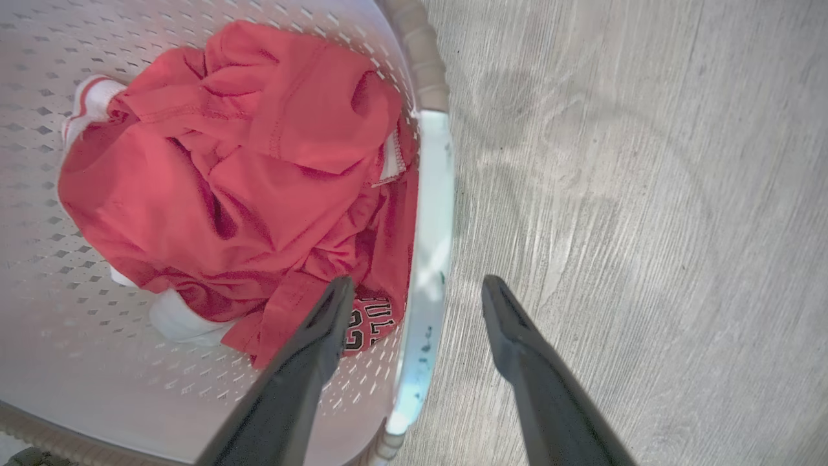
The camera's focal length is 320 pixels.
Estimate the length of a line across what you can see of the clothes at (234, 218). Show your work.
Real size ≈ 21.6 cm
Opposite edges: (221, 342), (257, 24)
Size in pixels = √((257 - 221)² + (342 - 24)²) = 320 px
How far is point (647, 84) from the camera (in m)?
0.25
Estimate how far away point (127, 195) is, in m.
0.21
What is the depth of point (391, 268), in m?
0.21
